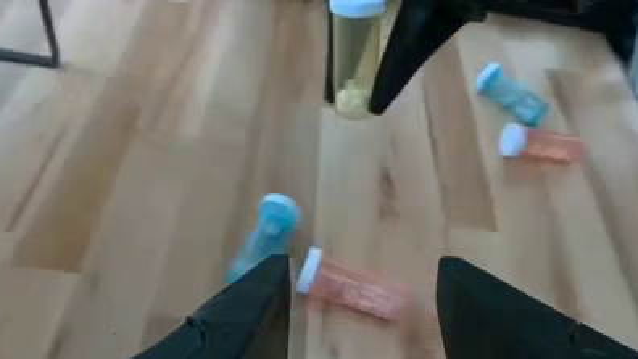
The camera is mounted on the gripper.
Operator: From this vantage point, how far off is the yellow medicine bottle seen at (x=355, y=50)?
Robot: Maybe 0.264 m.
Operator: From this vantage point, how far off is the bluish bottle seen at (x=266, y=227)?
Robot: Maybe 0.316 m.
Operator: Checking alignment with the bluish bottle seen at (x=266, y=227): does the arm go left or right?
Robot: Left, no doubt.
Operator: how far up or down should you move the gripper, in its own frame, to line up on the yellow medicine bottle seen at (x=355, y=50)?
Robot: Shift 0.032 m up to line up.
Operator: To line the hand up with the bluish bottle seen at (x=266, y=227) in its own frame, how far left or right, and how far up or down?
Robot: Go 0.046 m left and 0.073 m down.
